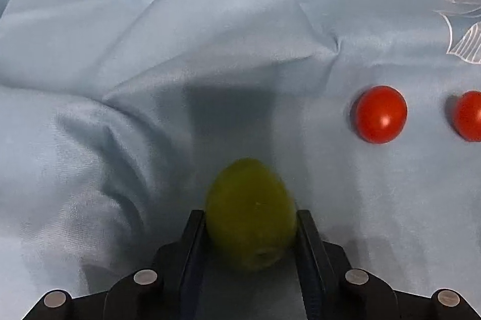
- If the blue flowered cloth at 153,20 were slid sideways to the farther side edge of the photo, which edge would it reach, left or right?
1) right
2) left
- 1)
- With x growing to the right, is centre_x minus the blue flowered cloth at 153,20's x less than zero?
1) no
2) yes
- 1)
